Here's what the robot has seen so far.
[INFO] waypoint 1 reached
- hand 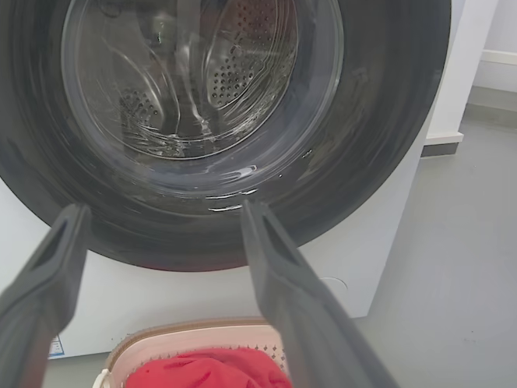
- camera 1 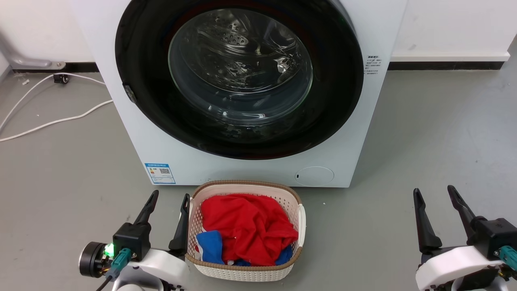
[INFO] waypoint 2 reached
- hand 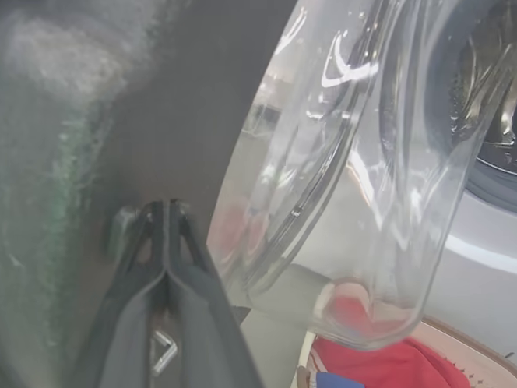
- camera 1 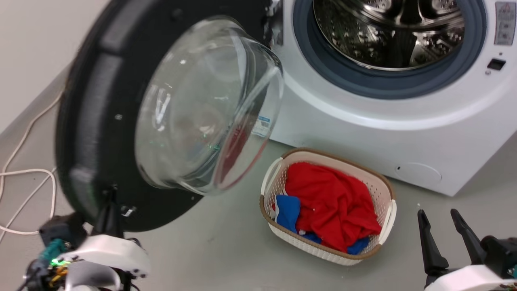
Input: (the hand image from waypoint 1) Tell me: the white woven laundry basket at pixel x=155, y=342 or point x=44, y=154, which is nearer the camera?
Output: point x=44, y=154
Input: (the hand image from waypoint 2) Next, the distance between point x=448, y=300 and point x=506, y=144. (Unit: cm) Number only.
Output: 41.4
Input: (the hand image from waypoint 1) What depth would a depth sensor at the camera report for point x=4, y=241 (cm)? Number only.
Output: 44.3
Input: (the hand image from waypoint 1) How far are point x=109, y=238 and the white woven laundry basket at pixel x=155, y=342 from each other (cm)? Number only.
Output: 16.9
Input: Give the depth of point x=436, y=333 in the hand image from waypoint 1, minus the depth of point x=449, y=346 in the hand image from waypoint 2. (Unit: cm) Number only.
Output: 15.7
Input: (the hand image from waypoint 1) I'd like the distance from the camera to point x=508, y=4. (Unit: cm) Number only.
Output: 170.6
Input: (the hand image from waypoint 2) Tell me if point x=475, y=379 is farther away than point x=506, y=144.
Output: nope
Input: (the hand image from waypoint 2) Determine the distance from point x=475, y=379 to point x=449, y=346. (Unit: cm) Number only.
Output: 5.7
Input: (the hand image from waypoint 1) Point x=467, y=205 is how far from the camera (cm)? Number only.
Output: 113.2
